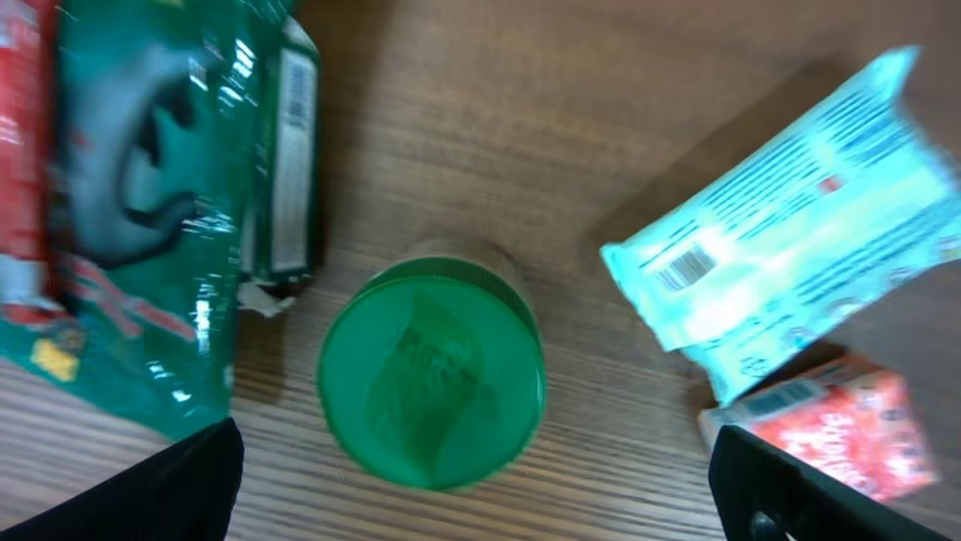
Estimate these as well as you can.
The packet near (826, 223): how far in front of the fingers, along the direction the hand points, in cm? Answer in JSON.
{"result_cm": 9.4}

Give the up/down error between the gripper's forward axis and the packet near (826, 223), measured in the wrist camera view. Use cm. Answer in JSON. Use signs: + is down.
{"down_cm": -1.4}

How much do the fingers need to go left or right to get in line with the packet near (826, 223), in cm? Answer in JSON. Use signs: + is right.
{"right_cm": 12.6}

